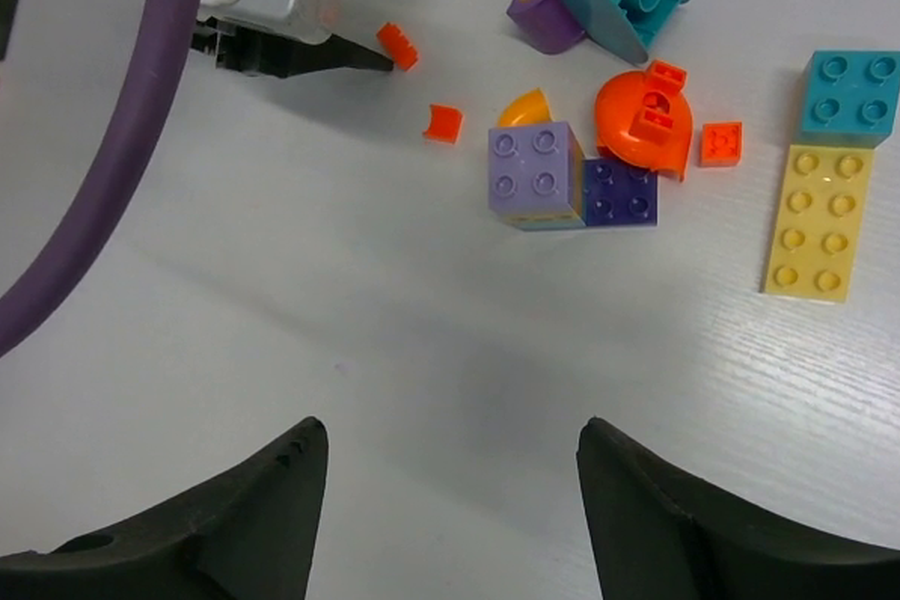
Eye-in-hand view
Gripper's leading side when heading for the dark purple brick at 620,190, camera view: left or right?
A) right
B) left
A)
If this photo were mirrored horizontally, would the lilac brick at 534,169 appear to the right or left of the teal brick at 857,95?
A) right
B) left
A)
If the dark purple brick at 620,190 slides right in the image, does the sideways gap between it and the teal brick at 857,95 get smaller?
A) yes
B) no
A)
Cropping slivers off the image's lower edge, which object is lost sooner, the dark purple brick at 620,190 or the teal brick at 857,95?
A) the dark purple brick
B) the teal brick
A)
